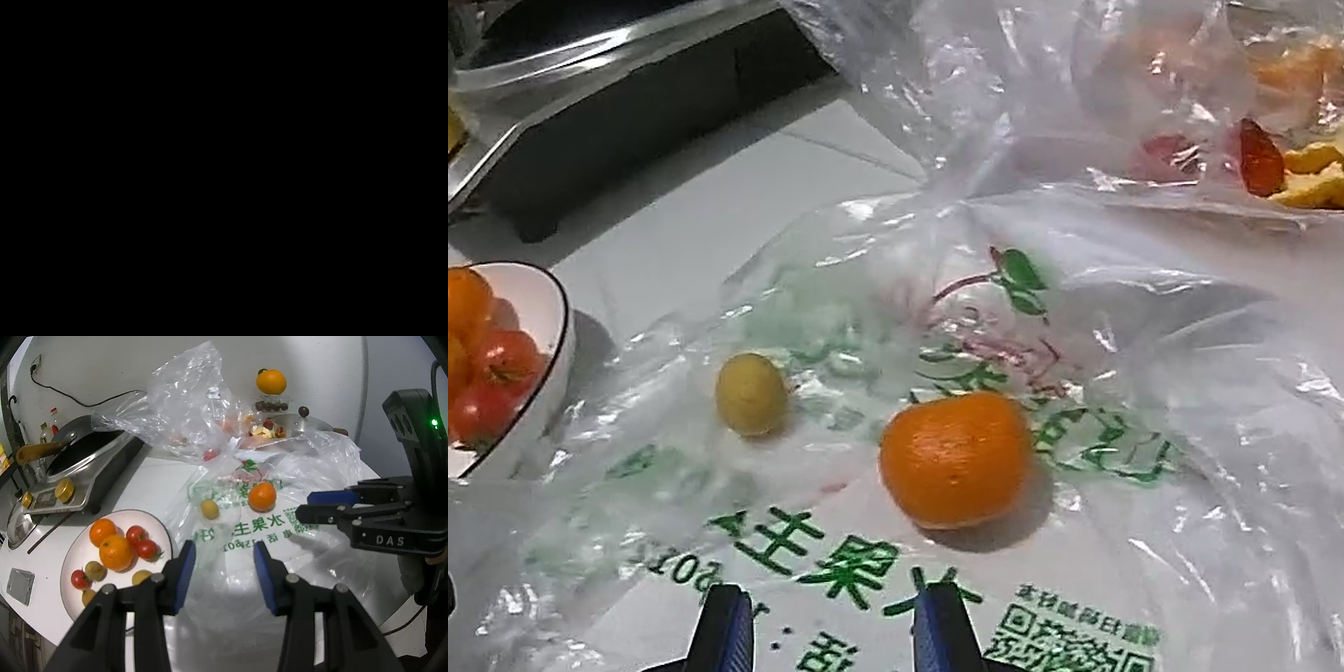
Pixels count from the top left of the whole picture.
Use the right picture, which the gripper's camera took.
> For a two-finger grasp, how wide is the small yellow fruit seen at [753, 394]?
2.5 cm
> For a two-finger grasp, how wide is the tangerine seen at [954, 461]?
4.1 cm
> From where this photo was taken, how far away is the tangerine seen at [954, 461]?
18.3 cm
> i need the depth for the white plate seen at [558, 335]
27.2 cm
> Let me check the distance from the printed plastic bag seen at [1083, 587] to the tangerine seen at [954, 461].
5.0 cm
